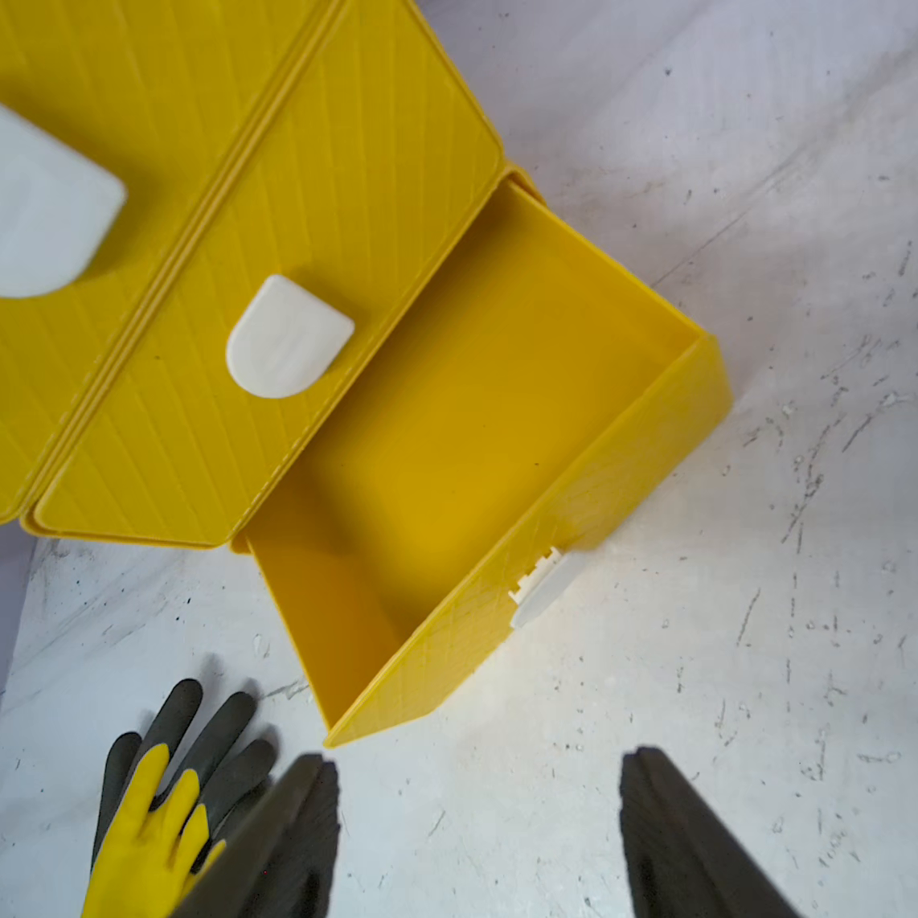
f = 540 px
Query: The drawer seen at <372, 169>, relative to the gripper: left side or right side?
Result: left
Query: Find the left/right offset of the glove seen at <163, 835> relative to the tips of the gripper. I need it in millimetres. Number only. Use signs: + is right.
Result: -171
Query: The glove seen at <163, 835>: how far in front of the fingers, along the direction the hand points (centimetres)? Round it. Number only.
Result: 12
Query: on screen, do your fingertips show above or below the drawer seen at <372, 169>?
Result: below
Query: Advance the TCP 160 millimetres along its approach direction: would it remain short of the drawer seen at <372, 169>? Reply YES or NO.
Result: NO
